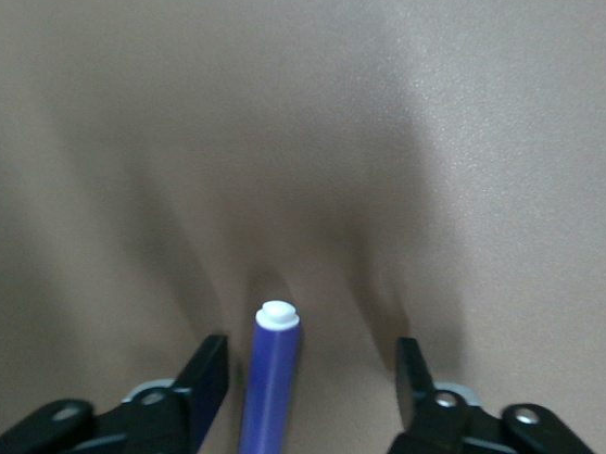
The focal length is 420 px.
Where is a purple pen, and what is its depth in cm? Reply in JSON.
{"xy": [275, 339], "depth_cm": 14.5}
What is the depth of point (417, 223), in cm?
14.5
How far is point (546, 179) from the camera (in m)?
0.140
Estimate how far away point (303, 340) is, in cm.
15.5
